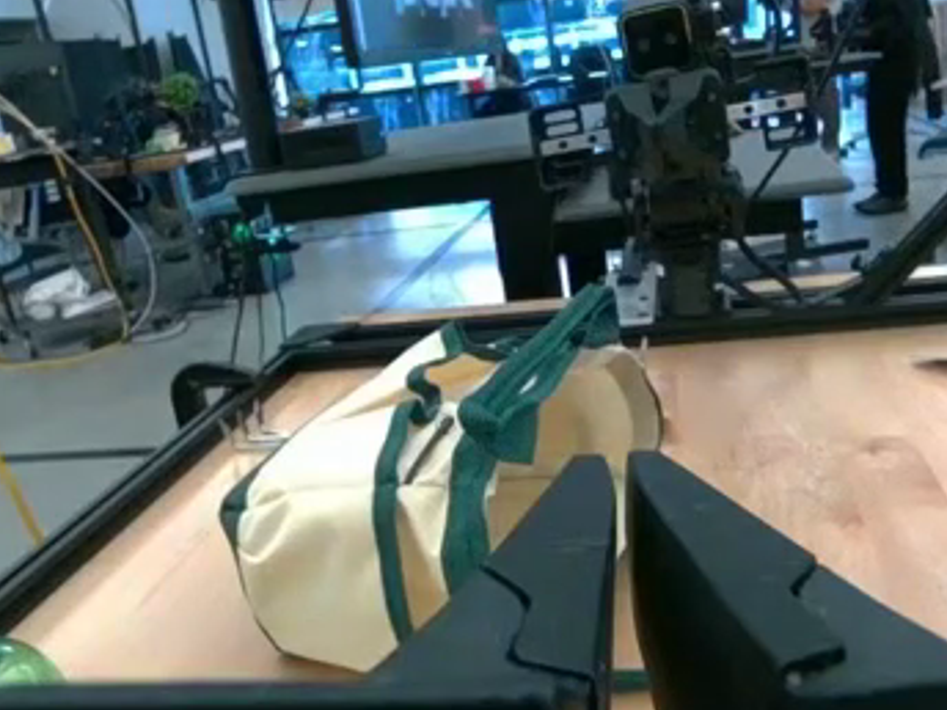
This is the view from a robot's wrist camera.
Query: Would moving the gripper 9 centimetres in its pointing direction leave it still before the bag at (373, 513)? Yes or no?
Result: yes
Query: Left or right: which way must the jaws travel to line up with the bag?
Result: left
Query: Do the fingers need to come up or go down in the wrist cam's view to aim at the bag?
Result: down
